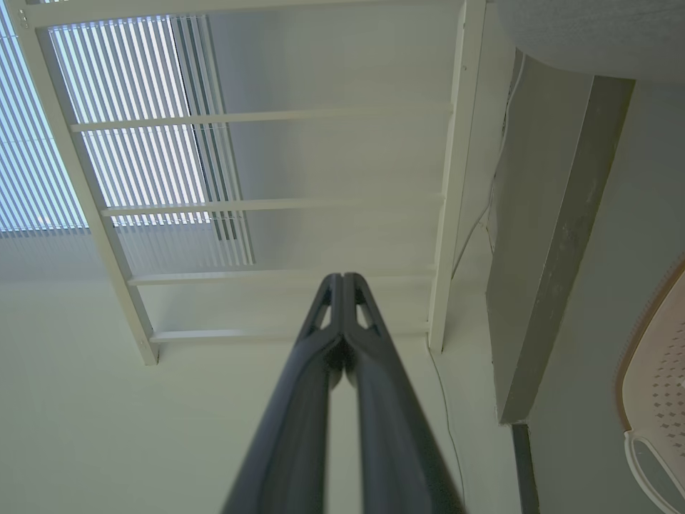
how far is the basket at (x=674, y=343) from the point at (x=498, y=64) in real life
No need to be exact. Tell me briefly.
72 cm or so.

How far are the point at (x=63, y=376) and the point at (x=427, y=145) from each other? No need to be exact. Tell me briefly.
approx 131 cm

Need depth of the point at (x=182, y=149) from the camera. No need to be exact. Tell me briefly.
Maybe 84 cm.

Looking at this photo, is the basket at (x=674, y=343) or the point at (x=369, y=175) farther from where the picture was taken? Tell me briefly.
The point at (x=369, y=175) lies farther out.

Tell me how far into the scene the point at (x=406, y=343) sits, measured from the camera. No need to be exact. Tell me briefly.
It's roughly 103 cm from the lens.

